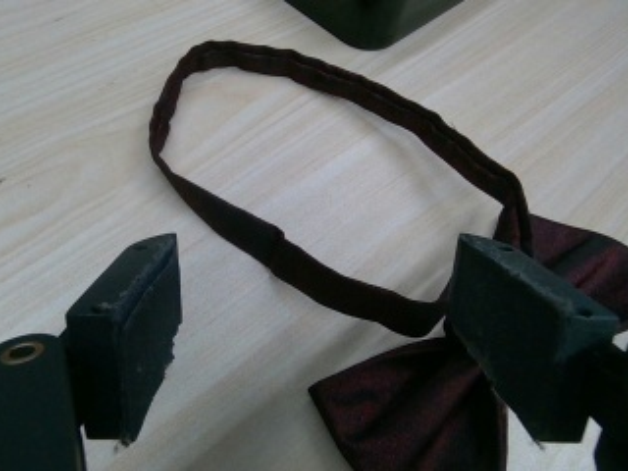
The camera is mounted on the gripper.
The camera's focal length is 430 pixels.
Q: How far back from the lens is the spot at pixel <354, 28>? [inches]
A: approx. 8.5 inches
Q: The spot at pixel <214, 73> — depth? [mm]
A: approx. 203 millimetres
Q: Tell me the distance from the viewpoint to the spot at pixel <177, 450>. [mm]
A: approx. 124 millimetres
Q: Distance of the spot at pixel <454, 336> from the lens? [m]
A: approx. 0.141 metres
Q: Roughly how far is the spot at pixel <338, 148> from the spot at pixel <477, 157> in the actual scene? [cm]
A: approx. 5.6 centimetres
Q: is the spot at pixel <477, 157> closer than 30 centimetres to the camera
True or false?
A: true
